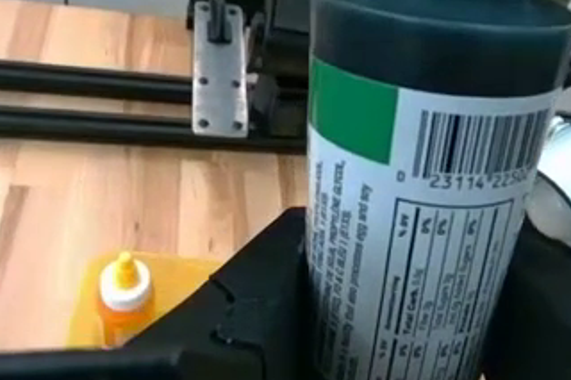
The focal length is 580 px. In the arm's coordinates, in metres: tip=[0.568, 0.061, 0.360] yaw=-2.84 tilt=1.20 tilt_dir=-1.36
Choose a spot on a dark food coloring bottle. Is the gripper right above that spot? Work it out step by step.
Dark food coloring bottle: at (436, 131)
Spot straight below the gripper: (395, 236)
Gap right in the image ≈ -0.009 m (as if seen from straight overhead; perspective puts the point's pixel right of the landing spot)
Gap up in the image ≈ -0.019 m (as if seen from straight overhead; perspective puts the point's pixel above the landing spot)
Image right, in the arm's axes = (cos(yaw), sin(yaw)) = (cos(-2.84), sin(-2.84)) = (-0.955, -0.297)
Image up, in the arm's axes = (-sin(yaw), cos(yaw)) = (0.297, -0.955)
Move = gap right · image right + gap up · image up = -0.009 · (-0.955, -0.297) + (-0.019) · (0.297, -0.955) = (0.003, 0.021) m
Target = tip + move = (0.568, 0.061) + (0.003, 0.021) = (0.571, 0.082) m
Length of the move = √(0.003² + 0.021²) = 0.021 m
Lined up (within 0.02 m)? 0.021 ≥ 0.02, so no
